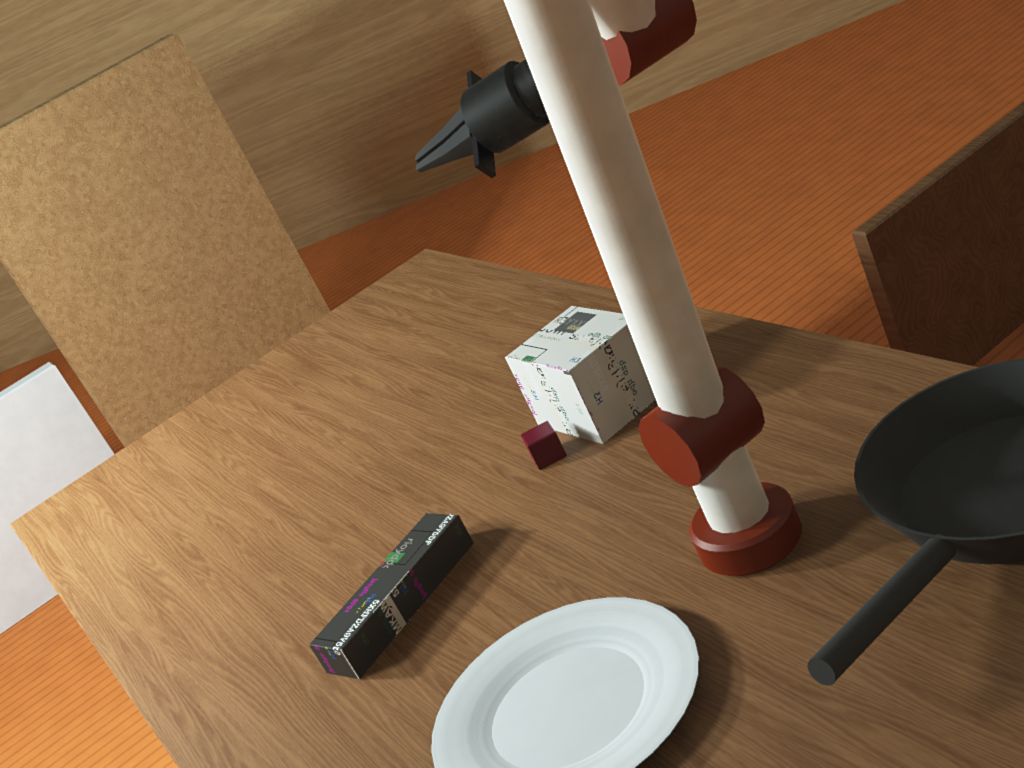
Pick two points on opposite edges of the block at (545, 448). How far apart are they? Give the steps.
Actual size ≈ 4.2 cm
Opposite edges: (535, 427), (552, 462)
Size in pixels = √((552 − 535)² + (462 − 427)²) = 39 px
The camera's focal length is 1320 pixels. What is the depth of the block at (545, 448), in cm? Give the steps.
Depth = focal length × actual size ÷ size in pixels = 1320 × 4.2 ÷ 39 = 142.2 cm
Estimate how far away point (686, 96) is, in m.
4.432
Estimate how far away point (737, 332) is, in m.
1.498
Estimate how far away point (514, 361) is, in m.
1.454
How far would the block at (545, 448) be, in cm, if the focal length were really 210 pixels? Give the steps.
Depth = focal length × actual size ÷ size in pixels = 210 × 4.2 ÷ 39 = 22.6 cm
